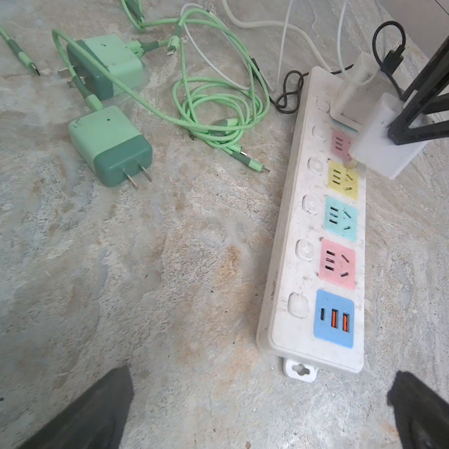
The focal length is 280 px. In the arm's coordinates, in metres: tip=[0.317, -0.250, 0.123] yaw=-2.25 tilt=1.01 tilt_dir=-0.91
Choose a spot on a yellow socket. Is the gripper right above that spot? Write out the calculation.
Yellow socket: at (343, 179)
Going straight down, the gripper lands at: (201, 385)
Error right in the picture ~ 0.118 m
Error up in the picture ~ 0.165 m
Picture right, in the arm's axes = (cos(yaw), sin(yaw)) = (cos(-2.25), sin(-2.25)) = (-0.628, -0.778)
Picture up, in the arm's axes = (-sin(yaw), cos(yaw)) = (0.778, -0.628)
Move = error right * picture right + error up * picture up = 0.118 * (-0.628, -0.778) + 0.165 * (0.778, -0.628) = (0.054, -0.195) m
Target = tip + move = (0.317, -0.250) + (0.054, -0.195) = (0.371, -0.445) m
Length of the move = sqrt(0.054**2 + (-0.195)**2) = 0.202 m
Lined up (within 0.02 m)? 0.202 >= 0.02, so no
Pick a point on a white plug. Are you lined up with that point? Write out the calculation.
White plug: at (377, 151)
Going straight down, the gripper lands at: (201, 385)
Error right in the picture ~ 0.128 m
Error up in the picture ~ 0.169 m
Picture right, in the arm's axes = (cos(yaw), sin(yaw)) = (cos(-2.25), sin(-2.25)) = (-0.628, -0.778)
Picture up, in the arm's axes = (-sin(yaw), cos(yaw)) = (0.778, -0.628)
Move = error right * picture right + error up * picture up = 0.128 * (-0.628, -0.778) + 0.169 * (0.778, -0.628) = (0.051, -0.206) m
Target = tip + move = (0.317, -0.250) + (0.051, -0.206) = (0.368, -0.456) m
Length of the move = sqrt(0.051**2 + (-0.206)**2) = 0.212 m
Lined up (within 0.02 m)? 0.212 >= 0.02, so no
